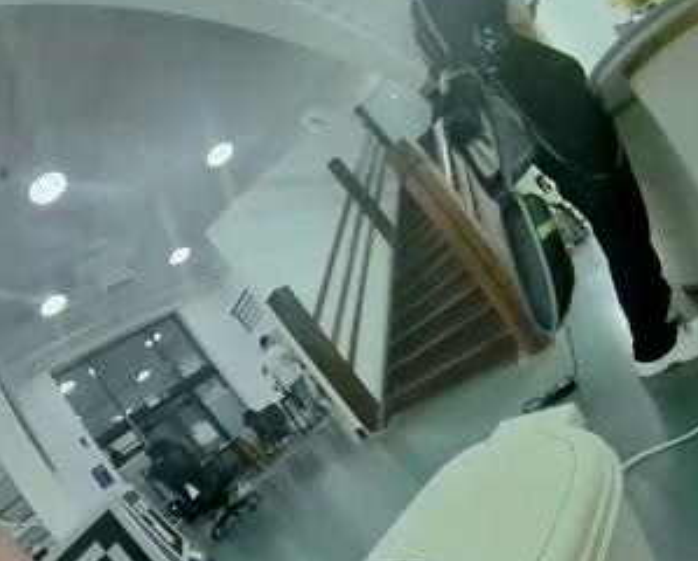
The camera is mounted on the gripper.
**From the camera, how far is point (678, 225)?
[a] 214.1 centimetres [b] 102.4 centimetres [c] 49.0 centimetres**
b

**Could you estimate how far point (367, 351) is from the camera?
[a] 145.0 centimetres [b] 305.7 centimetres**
b

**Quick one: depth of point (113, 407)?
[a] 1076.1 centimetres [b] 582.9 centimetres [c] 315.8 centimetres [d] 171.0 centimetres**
b

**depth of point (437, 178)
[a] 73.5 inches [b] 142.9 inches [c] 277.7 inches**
a

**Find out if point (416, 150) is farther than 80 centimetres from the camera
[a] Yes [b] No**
a

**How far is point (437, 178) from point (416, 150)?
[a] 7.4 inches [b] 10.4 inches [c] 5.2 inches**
a

